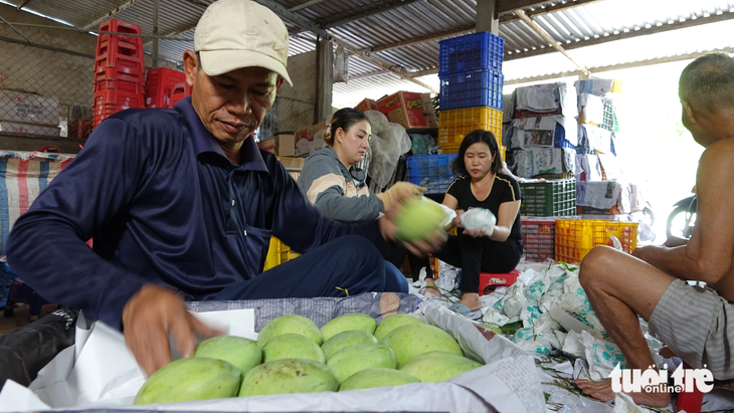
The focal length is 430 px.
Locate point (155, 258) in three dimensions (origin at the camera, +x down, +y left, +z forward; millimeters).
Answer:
(149, 601, 1225)

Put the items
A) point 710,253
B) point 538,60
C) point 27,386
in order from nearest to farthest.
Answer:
1. point 27,386
2. point 710,253
3. point 538,60

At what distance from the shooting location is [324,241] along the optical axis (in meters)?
1.75

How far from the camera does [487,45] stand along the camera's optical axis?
18.3 feet

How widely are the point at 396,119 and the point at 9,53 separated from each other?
778 centimetres

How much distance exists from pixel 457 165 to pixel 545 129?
3263 millimetres

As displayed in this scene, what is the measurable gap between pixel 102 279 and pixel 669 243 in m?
2.72

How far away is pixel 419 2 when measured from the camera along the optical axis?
7.18 metres

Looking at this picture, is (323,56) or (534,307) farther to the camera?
(323,56)

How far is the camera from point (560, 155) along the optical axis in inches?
262

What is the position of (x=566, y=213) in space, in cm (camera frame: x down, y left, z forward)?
(10, -279, 602)

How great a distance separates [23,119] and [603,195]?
346 inches

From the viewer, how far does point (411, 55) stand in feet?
32.3

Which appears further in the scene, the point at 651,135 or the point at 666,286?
the point at 651,135

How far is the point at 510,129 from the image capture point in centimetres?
705

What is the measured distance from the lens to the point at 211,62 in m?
1.15

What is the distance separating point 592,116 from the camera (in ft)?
24.5

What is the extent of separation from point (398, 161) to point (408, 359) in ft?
15.7

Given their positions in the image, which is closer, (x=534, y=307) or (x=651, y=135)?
(x=534, y=307)

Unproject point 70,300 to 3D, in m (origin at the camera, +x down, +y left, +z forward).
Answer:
(0.19, 0.58, 0.85)

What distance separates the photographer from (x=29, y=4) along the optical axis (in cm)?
854

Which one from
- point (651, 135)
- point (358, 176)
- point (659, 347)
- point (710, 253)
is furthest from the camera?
point (651, 135)

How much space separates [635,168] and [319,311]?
14121mm
